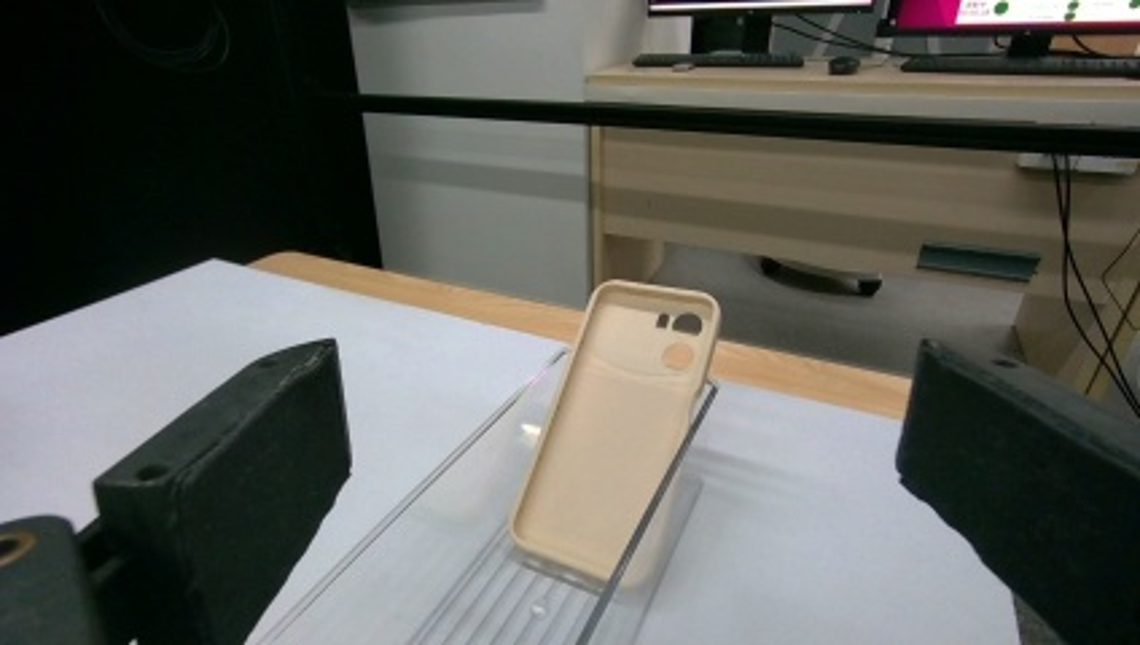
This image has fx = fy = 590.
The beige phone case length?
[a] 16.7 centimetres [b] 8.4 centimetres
a
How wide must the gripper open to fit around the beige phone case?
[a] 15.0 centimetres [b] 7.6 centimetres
b
